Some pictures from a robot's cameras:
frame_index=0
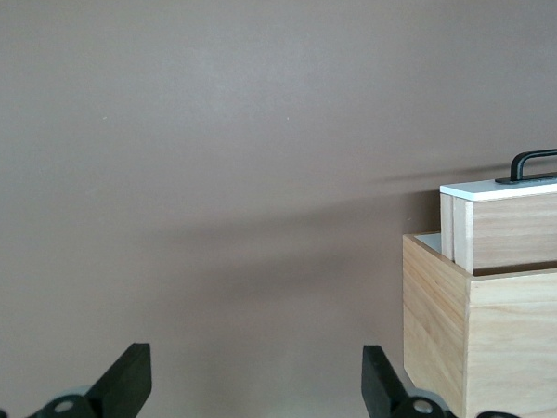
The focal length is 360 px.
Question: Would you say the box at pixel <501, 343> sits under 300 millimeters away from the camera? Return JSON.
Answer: {"answer": false}

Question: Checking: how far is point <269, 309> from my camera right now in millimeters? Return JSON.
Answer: {"answer_mm": 616}

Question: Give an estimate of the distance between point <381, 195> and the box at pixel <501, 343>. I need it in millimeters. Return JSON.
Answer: {"answer_mm": 264}

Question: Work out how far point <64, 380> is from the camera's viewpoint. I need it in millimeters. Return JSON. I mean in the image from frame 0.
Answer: {"answer_mm": 628}

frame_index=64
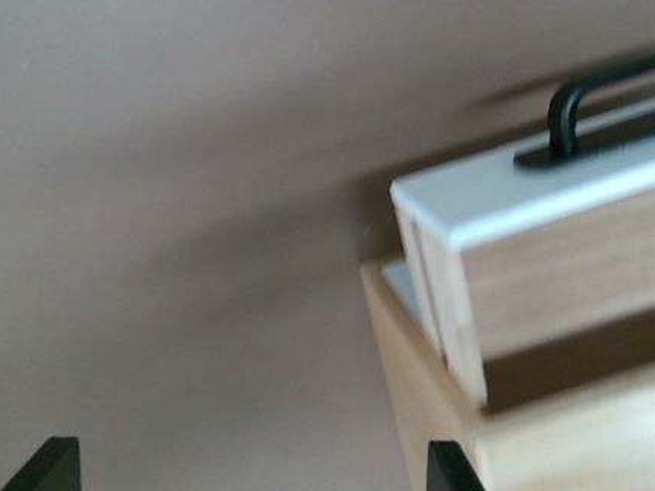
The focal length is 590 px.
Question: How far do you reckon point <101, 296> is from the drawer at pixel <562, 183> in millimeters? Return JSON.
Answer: {"answer_mm": 320}

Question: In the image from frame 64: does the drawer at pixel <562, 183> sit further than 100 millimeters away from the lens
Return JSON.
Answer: {"answer": true}

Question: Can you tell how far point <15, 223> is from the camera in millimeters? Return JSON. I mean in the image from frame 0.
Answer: {"answer_mm": 566}

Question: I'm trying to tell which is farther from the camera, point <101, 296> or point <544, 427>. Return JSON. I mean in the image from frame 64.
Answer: {"answer": "point <101, 296>"}

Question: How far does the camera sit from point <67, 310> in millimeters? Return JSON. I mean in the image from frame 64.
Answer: {"answer_mm": 424}

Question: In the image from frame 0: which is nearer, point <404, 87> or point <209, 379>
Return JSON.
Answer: {"answer": "point <404, 87>"}

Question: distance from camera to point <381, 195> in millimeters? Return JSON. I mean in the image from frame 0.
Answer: {"answer_mm": 583}

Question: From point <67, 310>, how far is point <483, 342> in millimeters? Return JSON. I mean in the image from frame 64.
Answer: {"answer_mm": 291}

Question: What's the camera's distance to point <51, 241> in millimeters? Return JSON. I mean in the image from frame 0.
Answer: {"answer_mm": 575}

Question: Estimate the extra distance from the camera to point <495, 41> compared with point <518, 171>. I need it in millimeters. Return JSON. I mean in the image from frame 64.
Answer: {"answer_mm": 121}

